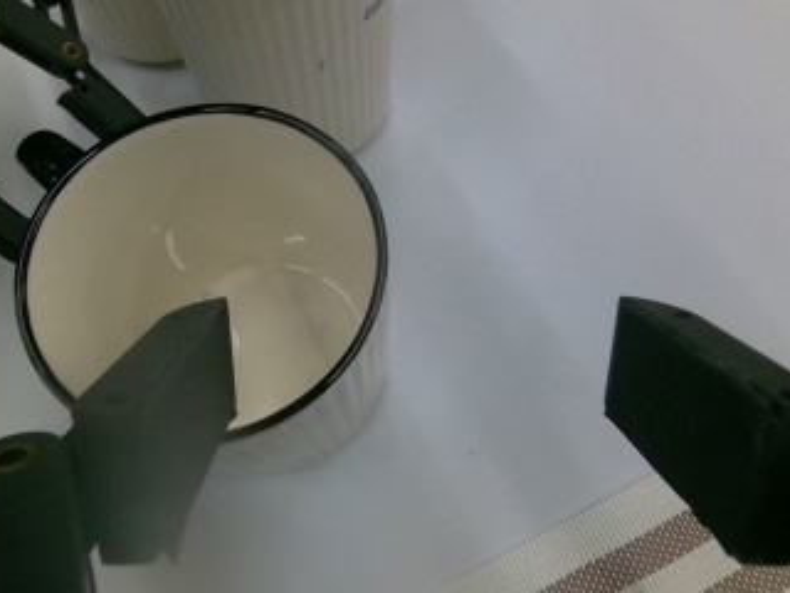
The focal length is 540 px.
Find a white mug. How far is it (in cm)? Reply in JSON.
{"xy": [290, 55], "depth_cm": 18.2}
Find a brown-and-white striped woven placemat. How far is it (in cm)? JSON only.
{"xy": [633, 547], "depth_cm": 18.5}
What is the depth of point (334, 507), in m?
0.19
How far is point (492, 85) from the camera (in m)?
0.27
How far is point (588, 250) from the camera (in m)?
0.23
